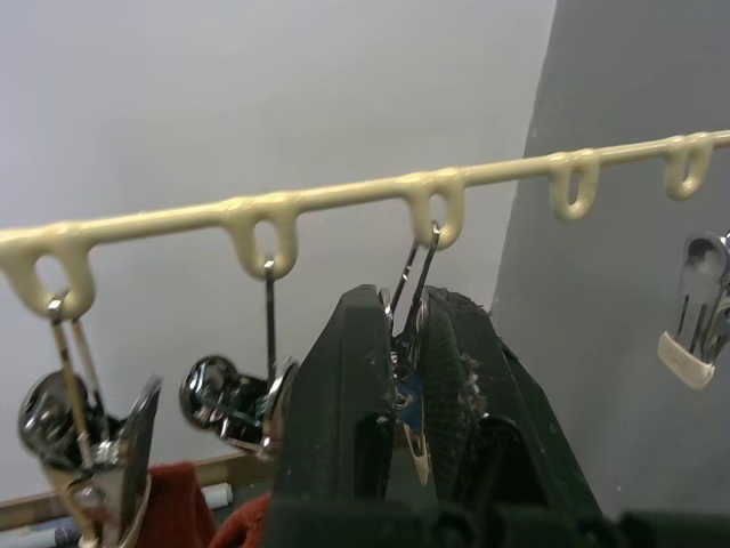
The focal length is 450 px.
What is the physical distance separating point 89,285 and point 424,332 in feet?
0.25

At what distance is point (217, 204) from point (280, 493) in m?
0.05

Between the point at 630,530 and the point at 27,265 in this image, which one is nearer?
the point at 630,530

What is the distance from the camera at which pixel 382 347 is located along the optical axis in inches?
2.85

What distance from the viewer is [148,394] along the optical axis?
0.565 ft

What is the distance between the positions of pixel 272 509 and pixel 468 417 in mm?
30

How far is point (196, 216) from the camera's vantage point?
86 mm

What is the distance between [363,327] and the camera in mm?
77

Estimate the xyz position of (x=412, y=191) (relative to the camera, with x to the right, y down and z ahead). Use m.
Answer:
(0.009, -0.014, 0.076)

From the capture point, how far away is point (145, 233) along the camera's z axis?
0.09 metres

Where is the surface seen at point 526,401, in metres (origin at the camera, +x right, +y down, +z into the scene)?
(0.025, 0.019, 0.067)

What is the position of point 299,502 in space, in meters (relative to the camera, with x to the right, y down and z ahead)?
(-0.007, 0.027, 0.051)

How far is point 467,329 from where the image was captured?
79 mm

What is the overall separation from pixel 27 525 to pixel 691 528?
3.662 feet

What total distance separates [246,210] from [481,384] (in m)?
0.05

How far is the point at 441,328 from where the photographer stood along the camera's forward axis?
0.270 ft

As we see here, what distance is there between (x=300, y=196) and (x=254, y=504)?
70 millimetres

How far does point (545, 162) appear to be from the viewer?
0.11 metres

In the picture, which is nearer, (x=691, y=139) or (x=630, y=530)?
(x=630, y=530)

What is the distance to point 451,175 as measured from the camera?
0.10m
